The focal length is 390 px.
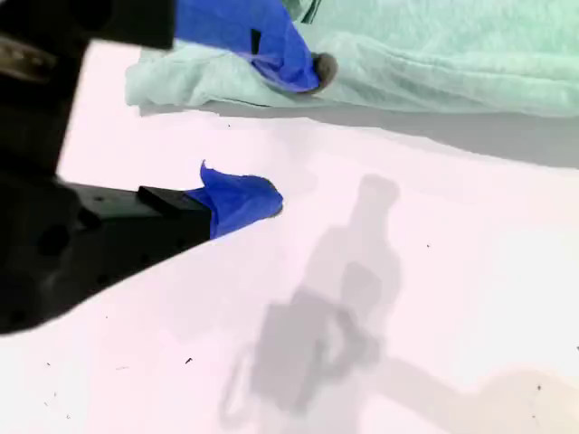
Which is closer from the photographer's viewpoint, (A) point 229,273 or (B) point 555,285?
(B) point 555,285

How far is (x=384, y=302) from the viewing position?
0.158 m

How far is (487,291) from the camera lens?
14.0cm

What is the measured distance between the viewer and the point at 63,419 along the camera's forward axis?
24.6 centimetres

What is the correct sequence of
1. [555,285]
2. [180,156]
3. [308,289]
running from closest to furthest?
[555,285]
[308,289]
[180,156]

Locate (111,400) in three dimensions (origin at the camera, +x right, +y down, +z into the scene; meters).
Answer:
(-0.113, 0.120, 0.228)

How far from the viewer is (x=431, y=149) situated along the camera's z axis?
0.165 m

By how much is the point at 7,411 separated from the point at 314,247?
0.274 m

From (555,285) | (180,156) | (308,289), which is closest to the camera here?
(555,285)

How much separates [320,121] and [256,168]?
4.6 centimetres

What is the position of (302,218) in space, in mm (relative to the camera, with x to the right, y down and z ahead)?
(-3, 5, 191)

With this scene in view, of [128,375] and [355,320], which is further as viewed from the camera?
[128,375]

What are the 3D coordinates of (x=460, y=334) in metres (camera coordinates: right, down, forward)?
(0.054, 0.049, 0.141)

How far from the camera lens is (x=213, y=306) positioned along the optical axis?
207mm

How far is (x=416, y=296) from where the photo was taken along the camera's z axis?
0.152 metres

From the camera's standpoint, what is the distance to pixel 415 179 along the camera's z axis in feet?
0.543

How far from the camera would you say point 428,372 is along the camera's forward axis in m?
0.143

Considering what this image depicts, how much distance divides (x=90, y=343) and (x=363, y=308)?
0.626 feet

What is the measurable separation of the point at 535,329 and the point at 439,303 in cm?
3.1

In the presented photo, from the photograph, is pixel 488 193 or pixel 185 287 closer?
pixel 488 193

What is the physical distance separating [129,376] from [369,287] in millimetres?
157

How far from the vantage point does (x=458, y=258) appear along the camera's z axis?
0.485ft
